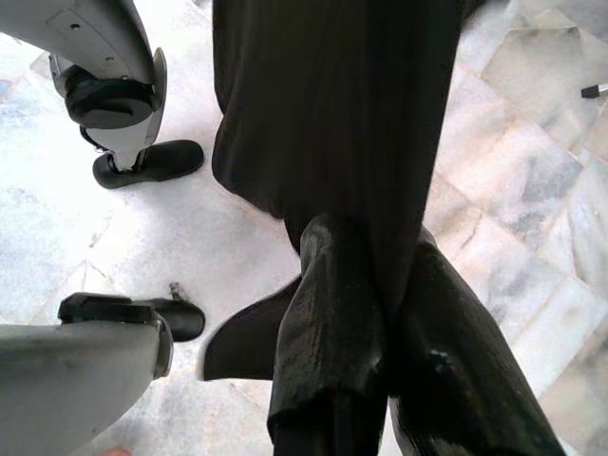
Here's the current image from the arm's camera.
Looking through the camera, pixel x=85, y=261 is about sixty-two centimetres away.
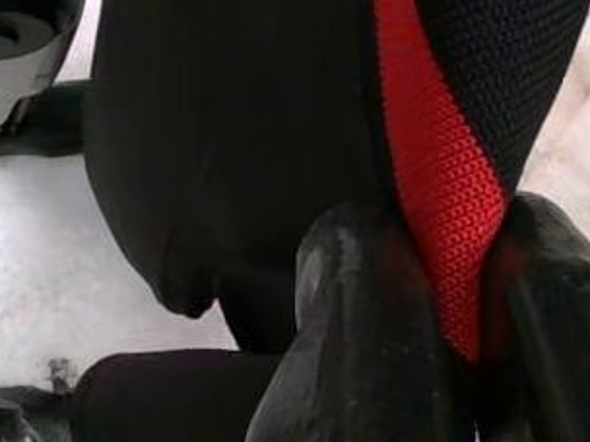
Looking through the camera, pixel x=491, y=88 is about seven centimetres away.
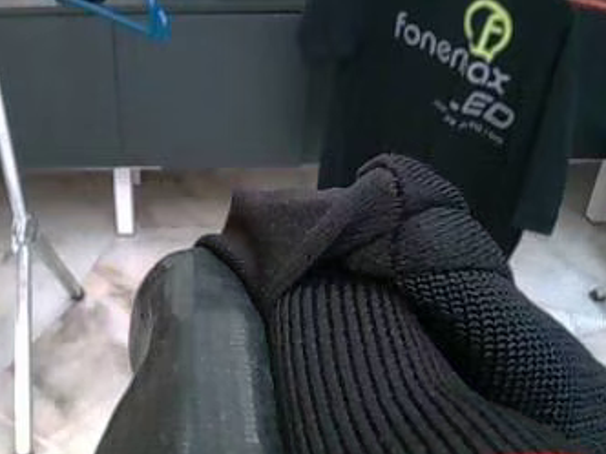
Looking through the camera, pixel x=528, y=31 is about ninety-two centimetres away.
